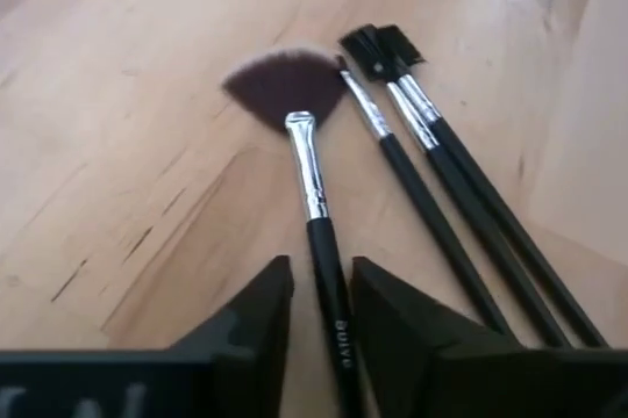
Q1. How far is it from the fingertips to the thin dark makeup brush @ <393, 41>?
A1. Approx. 69 mm.

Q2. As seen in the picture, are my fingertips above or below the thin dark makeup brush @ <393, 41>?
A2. Below.

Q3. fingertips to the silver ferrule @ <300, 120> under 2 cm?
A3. No.

